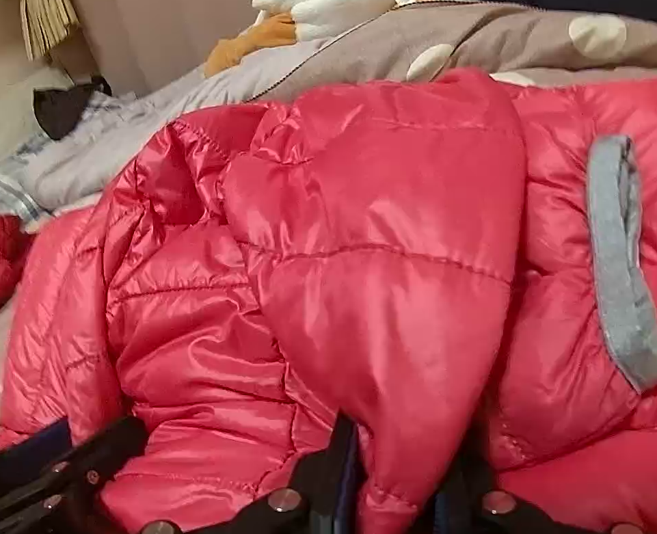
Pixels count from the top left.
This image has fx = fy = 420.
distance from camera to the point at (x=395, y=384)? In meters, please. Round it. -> roughly 0.08 meters
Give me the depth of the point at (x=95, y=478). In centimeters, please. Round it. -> roughly 11 centimeters
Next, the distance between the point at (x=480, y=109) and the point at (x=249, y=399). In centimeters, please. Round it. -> roughly 12 centimeters
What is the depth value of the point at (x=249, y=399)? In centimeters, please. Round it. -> roughly 13 centimeters
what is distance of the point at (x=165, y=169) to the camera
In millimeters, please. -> roughly 172 millimeters
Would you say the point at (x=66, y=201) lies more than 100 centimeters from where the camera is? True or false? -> false
